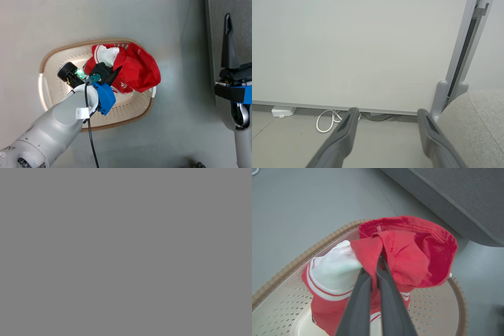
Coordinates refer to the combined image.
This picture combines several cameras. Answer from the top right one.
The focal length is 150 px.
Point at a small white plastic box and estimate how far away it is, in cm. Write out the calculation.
Position in the image: (283, 111)
Endpoints: (271, 111), (293, 113)
Span in pixels = √((293 − 271)² + (113 − 111)²) = 22 px
Physical span ≈ 10.2 cm
Depth = focal length × physical span / span in pixels = 150 × 10.2 / 22 = 69.5 cm
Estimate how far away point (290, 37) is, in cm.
51.8
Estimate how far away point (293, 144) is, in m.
0.58
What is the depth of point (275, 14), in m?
0.48
